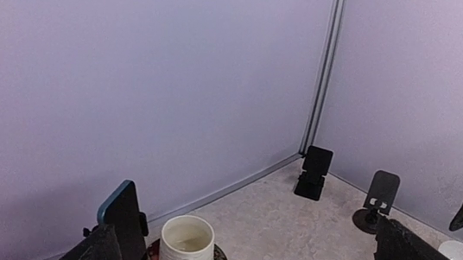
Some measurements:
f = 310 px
Prompt: What's the distance from the claw tips to the white mug? A rough figure will do.
Response: around 42 cm

